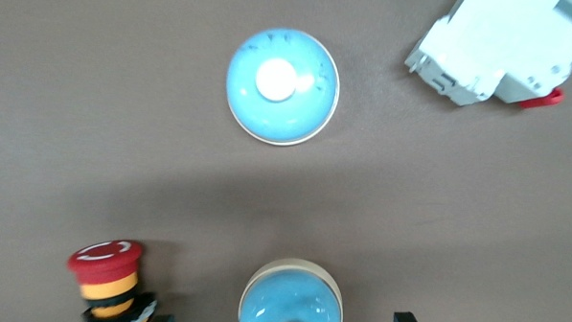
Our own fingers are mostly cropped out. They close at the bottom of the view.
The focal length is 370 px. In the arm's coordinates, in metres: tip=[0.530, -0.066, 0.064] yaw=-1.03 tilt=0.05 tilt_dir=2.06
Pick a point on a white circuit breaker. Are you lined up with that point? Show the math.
White circuit breaker: at (510, 40)
Where the gripper would land: (292, 285)
Error right in the image ≈ 0.107 m
Error up in the image ≈ 0.124 m
Image right, in the arm's axes = (cos(yaw), sin(yaw)) = (cos(-1.03), sin(-1.03)) = (0.515, -0.857)
Image up, in the arm's axes = (-sin(yaw), cos(yaw)) = (0.857, 0.515)
Move = error right × image right + error up × image up = 0.107 × (0.515, -0.857) + 0.124 × (0.857, 0.515) = (0.161, -0.028) m
New position = tip + move = (0.530, -0.066) + (0.161, -0.028) = (0.691, -0.094) m
Length of the move = √(0.161² + (-0.028)²) = 0.163 m
Lined up (within 0.02 m)? 0.163 ≥ 0.02, so no
